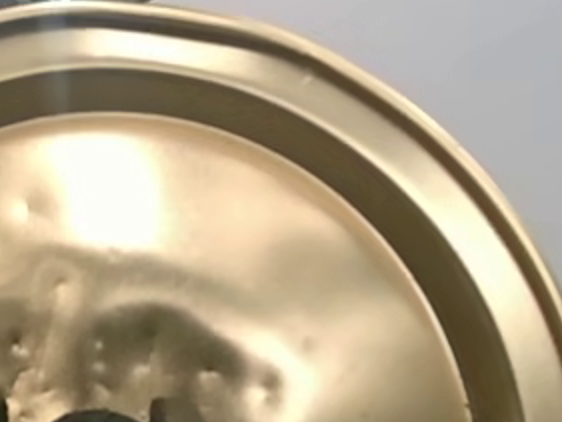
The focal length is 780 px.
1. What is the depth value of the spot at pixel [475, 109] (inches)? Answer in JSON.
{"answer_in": 17.9}
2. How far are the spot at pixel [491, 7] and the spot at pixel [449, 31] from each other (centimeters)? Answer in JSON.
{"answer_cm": 3.0}
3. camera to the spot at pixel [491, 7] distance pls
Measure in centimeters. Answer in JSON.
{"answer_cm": 48.0}
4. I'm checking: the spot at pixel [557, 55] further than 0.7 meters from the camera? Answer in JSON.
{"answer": false}
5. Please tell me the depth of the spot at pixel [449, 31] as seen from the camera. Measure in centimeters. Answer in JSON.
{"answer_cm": 47.2}
